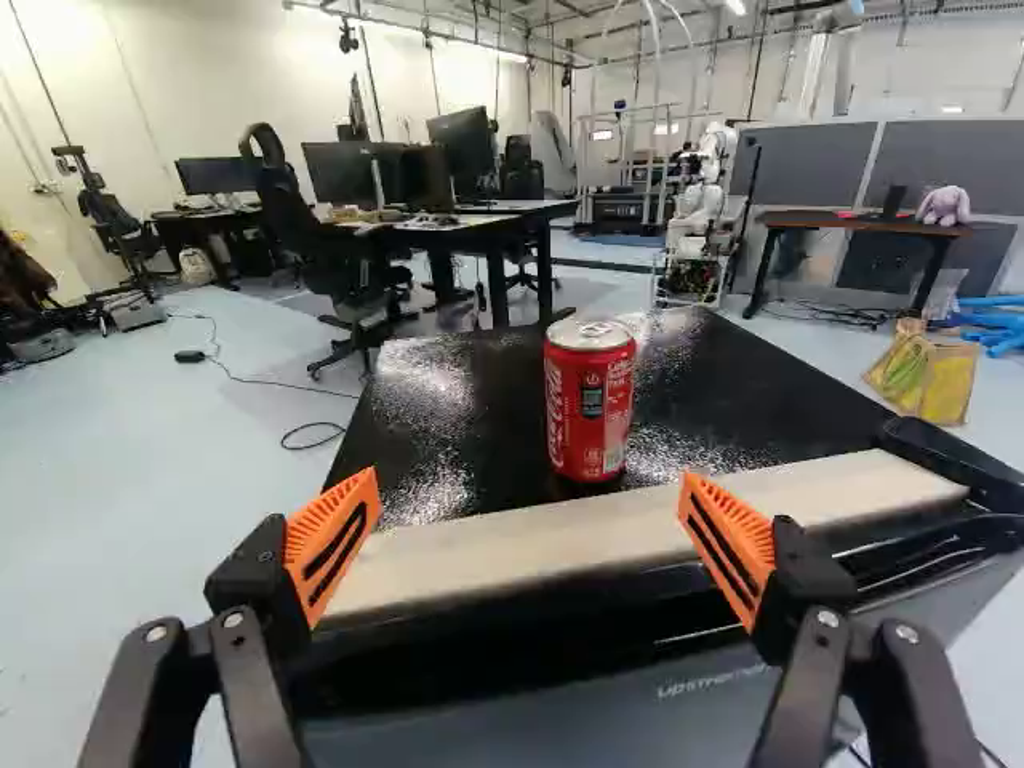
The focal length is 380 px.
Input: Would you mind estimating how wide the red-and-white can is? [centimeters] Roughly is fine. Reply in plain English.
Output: Around 5 centimetres, I'd say.
